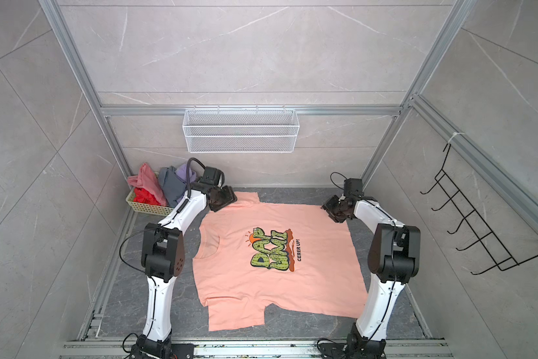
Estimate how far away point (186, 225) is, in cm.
64.0
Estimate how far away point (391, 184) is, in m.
1.036
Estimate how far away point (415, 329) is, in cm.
80.8
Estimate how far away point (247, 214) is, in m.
1.120
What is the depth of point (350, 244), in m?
1.006
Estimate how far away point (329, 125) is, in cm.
100.2
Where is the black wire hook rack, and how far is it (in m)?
(443, 185), 0.783 m
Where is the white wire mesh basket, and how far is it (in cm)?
(205, 134), 89.7 cm
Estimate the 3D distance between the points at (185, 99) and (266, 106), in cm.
31.6
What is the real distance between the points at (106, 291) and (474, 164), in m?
1.264
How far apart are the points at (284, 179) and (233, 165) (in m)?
0.277
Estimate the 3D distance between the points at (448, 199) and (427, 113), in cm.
30.3
